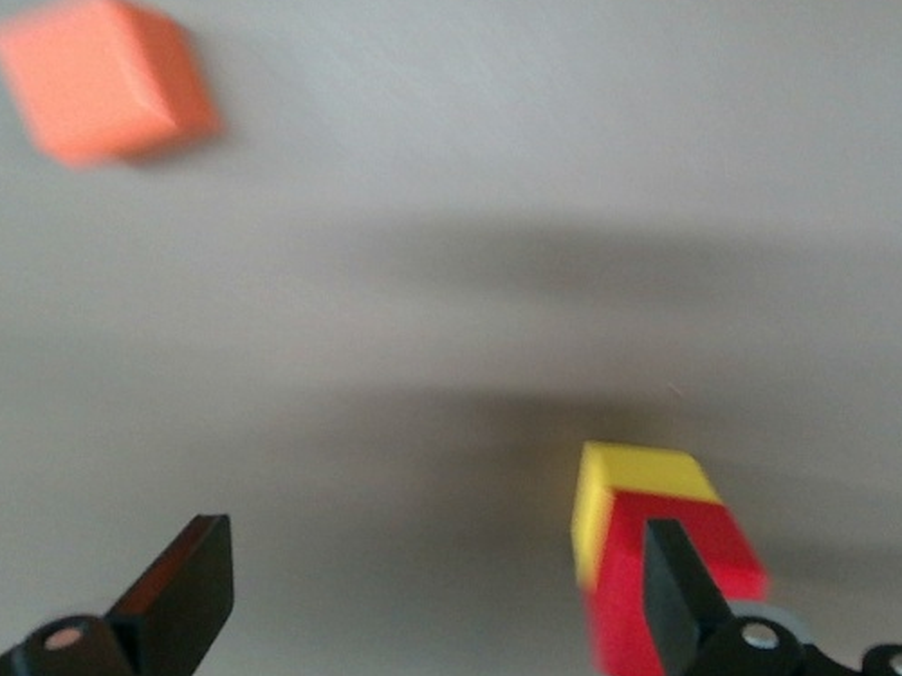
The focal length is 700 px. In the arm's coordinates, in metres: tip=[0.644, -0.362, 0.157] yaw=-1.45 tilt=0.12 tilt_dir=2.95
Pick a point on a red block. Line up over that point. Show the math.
Red block: pixel (623, 604)
Going straight down, the gripper lands at: (474, 332)
Error right in the image: about 0.056 m
Error up in the image: about -0.076 m
Image right, in the arm's axes = (cos(yaw), sin(yaw)) = (cos(-1.45), sin(-1.45)) = (0.121, -0.993)
Image up, in the arm's axes = (-sin(yaw), cos(yaw)) = (0.993, 0.121)
Move = error right * image right + error up * image up = 0.056 * (0.121, -0.993) + (-0.076) * (0.993, 0.121) = (-0.069, -0.065) m
Goal = tip + move = (0.644, -0.362) + (-0.069, -0.065) = (0.575, -0.427) m
Distance to move = sqrt((-0.069)^2 + (-0.065)^2) = 0.095 m
Lined up already (within 0.02 m)? 0.095 >= 0.02, so no
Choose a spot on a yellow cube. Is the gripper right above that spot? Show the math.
Yellow cube: pixel (639, 480)
Going straight down, the gripper lands at: (474, 332)
Error right in the image: about 0.072 m
Error up in the image: about -0.056 m
Image right, in the arm's axes = (cos(yaw), sin(yaw)) = (cos(-1.45), sin(-1.45)) = (0.121, -0.993)
Image up, in the arm's axes = (-sin(yaw), cos(yaw)) = (0.993, 0.121)
Move = error right * image right + error up * image up = 0.072 * (0.121, -0.993) + (-0.056) * (0.993, 0.121) = (-0.047, -0.078) m
Goal = tip + move = (0.644, -0.362) + (-0.047, -0.078) = (0.597, -0.440) m
Distance to move = sqrt((-0.047)^2 + (-0.078)^2) = 0.091 m
Lined up (within 0.02 m)? 0.091 >= 0.02, so no
